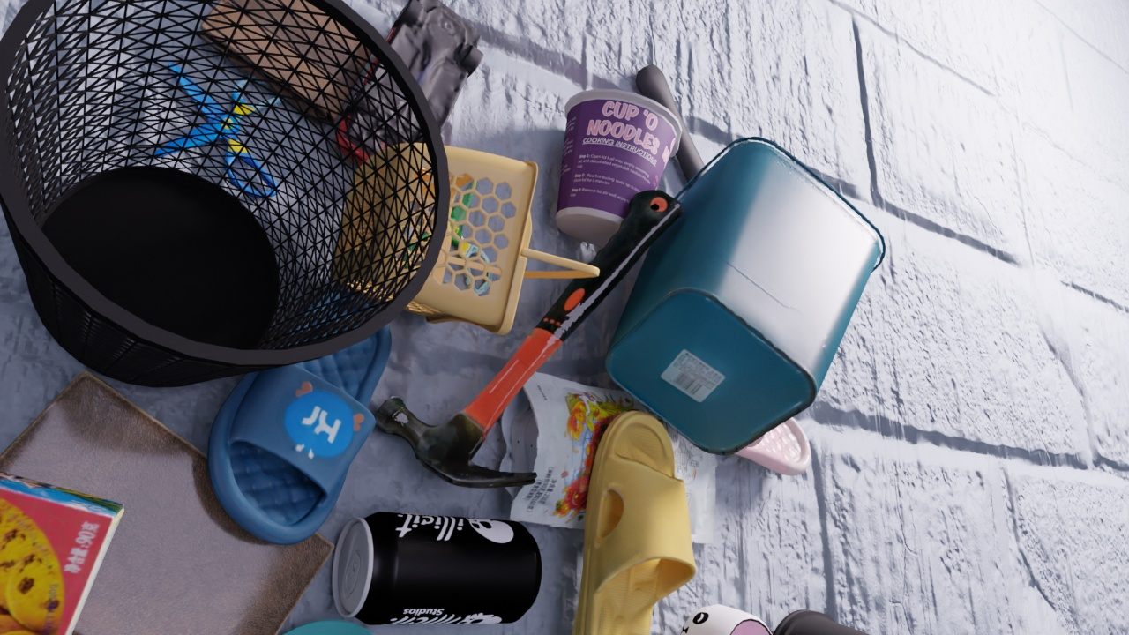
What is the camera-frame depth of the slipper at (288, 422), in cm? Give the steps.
Opposite edges: (382, 328), (275, 544)
Real size parallel to the image plane ≈ 17.7 cm
Apparent size = sqrt((382 - 275)^2 + (544 - 328)^2) = 241 px
Focal length ≈ 810 px
Distance = focal length * real size / apparent size = 810 * 17.7 / 241 = 59.5 cm
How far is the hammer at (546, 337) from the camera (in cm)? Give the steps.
Opposite edges: (391, 434), (677, 199)
Real size parallel to the image plane ≈ 32.0 cm
Apparent size = sqrt((677 - 391)^2 + (434 - 199)^2) = 370 px
Distance = focal length * real size / apparent size = 810 * 32.0 / 370 = 70.1 cm
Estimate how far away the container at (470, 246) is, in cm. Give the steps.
Opposite edges: (334, 269), (598, 269)
Real size parallel to the image plane ≈ 20.4 cm
Apparent size = 598 - 334 = 264 px
Distance = focal length * real size / apparent size = 810 * 20.4 / 264 = 62.6 cm
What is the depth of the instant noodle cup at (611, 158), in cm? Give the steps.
Opposite edges: (602, 89), (602, 246)
Real size parallel to the image plane ≈ 15.8 cm
Apparent size = 246 - 89 = 157 px
Distance = focal length * real size / apparent size = 810 * 15.8 / 157 = 81.5 cm
